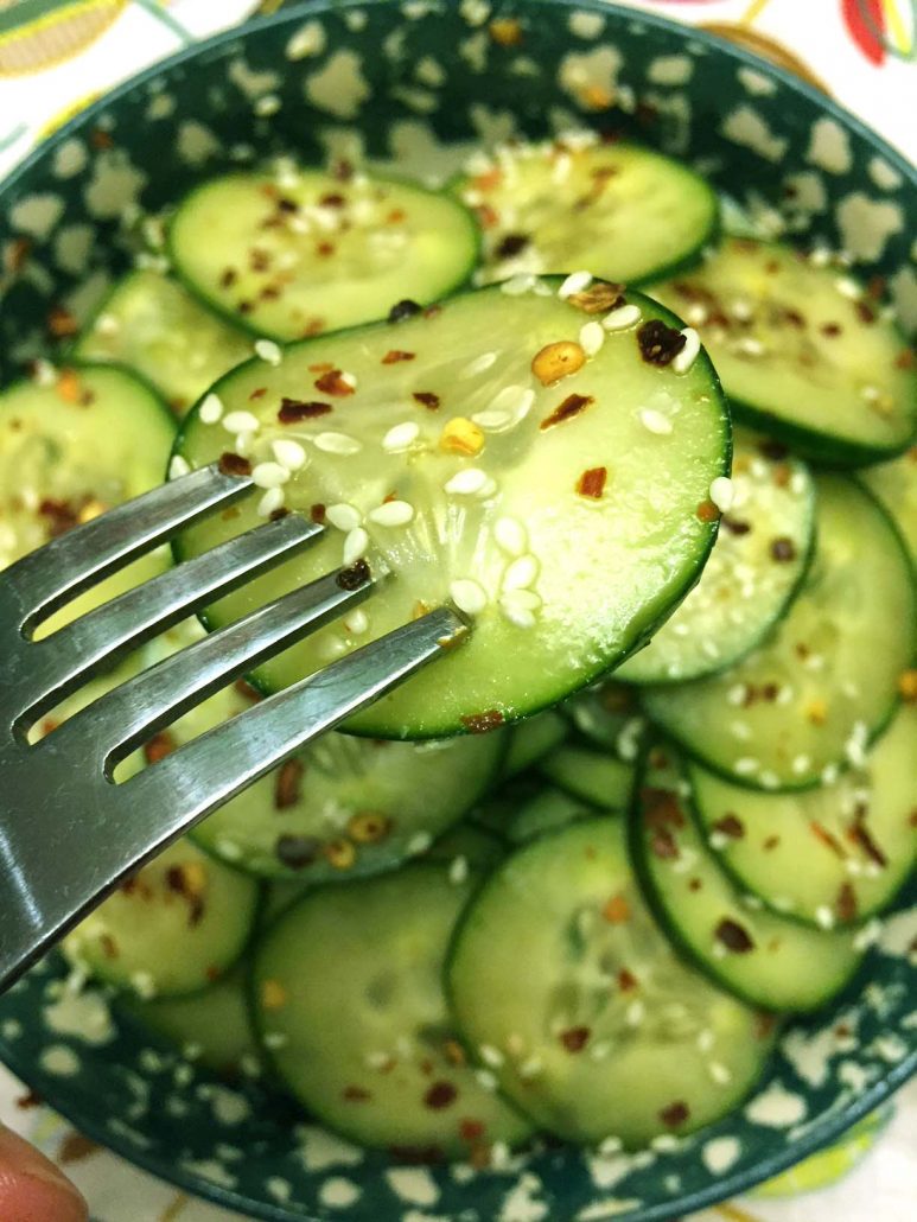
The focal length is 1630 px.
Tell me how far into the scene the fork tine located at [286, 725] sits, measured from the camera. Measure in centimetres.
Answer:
15.2 centimetres or so.
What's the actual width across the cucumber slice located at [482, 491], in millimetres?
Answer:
Around 53 millimetres across.
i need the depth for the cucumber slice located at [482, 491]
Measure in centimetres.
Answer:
Roughly 16.0 centimetres from the viewpoint.
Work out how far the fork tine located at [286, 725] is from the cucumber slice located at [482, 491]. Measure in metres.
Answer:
It comes to 0.030 metres.
